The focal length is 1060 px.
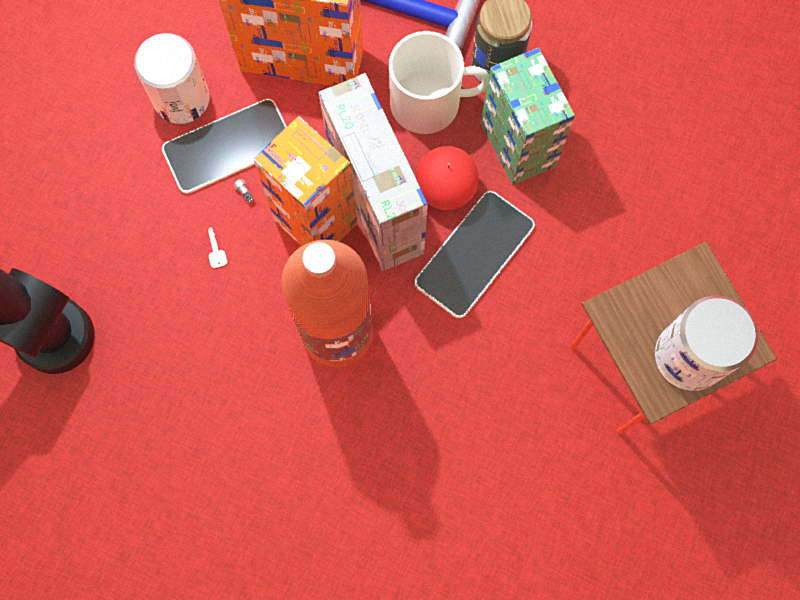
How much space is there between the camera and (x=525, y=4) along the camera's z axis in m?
1.279

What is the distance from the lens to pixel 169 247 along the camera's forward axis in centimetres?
133.6

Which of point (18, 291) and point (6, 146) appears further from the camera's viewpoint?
point (6, 146)

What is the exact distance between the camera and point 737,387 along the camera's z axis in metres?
1.290

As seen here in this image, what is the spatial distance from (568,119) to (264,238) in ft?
1.334

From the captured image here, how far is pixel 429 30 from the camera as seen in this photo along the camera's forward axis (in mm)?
1415

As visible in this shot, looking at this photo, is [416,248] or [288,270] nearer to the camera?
[288,270]

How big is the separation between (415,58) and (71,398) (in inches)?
23.80

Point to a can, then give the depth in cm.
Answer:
(706, 343), 99.3 cm

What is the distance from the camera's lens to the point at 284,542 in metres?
1.242

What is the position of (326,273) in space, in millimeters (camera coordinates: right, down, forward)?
(-70, -25, 1012)

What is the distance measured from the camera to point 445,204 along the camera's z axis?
4.274 feet

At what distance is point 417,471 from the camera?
1.263 meters

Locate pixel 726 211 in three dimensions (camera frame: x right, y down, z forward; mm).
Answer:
(416, -113, 1349)

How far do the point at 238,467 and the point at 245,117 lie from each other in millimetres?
451

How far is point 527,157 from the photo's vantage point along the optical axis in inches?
50.41

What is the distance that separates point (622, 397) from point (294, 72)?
58.8cm

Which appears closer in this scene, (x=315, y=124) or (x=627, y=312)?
(x=627, y=312)
